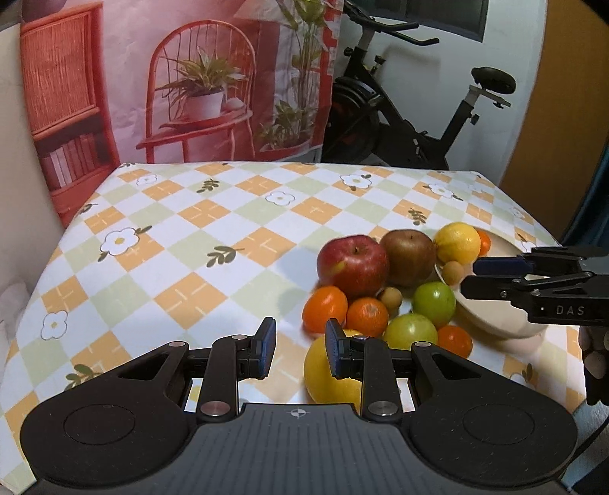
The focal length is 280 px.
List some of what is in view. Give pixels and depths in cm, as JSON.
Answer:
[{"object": "darker brownish apple", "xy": [408, 256], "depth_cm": 27.1}, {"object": "printed backdrop", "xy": [183, 84], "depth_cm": 67.8}, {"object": "exercise bike", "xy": [406, 141], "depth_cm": 123.8}, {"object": "small tan fruit", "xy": [454, 272], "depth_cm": 29.6}, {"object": "red apple", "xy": [353, 264], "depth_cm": 25.0}]

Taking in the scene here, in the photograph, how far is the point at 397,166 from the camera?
1374mm

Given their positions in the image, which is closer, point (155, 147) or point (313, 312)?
point (313, 312)

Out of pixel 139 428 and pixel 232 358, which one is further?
pixel 232 358

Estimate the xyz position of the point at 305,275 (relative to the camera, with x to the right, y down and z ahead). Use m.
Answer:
(0.007, 0.019, 0.309)

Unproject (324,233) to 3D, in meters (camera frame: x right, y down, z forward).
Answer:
(0.033, -0.031, 0.367)

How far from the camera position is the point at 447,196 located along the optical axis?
1.627 feet

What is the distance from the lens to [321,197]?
0.436 metres

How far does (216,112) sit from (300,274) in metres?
0.772

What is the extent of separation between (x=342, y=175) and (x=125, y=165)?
0.448 meters

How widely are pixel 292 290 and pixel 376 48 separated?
1.660 meters

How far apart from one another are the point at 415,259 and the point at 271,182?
0.921 feet

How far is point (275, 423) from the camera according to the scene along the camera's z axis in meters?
0.054

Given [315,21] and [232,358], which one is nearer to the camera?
[232,358]

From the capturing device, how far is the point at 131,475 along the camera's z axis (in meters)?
0.034

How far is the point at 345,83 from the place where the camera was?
1.245 metres

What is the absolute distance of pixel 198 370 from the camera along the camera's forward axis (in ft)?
0.303

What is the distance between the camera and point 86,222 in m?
0.343
